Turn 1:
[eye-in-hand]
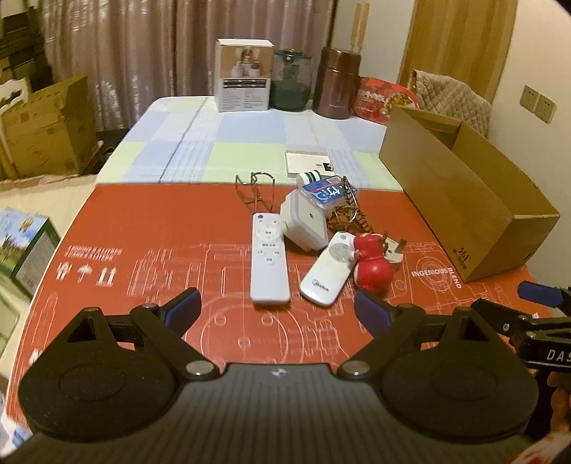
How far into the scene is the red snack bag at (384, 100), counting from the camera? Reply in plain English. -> Somewhere near 25.8 inches.
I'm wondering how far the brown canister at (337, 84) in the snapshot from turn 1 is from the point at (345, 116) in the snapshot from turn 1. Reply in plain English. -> Around 3.8 inches, point to point.
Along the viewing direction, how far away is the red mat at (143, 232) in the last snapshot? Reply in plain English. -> It's roughly 12.8 inches from the lens.
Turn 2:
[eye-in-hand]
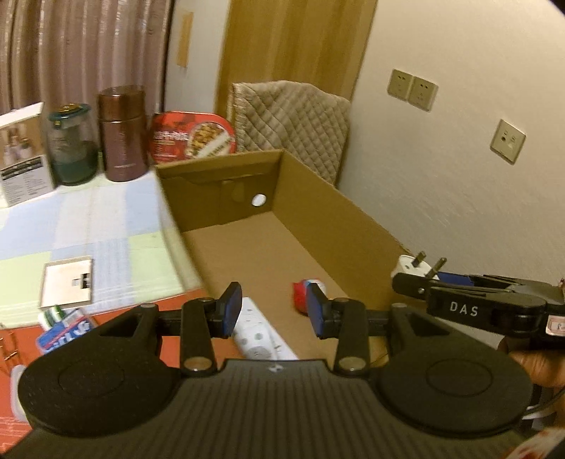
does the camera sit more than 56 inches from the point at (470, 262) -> no
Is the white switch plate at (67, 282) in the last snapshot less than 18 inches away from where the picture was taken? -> yes
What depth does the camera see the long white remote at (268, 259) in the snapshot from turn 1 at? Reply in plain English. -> Approximately 11.5 inches.
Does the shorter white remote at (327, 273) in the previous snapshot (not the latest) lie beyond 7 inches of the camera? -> yes
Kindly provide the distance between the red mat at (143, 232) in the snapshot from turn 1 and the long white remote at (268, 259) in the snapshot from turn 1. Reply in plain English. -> Roughly 6.9 inches in a straight line.
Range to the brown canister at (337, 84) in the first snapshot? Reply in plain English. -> 24.0 inches or so.
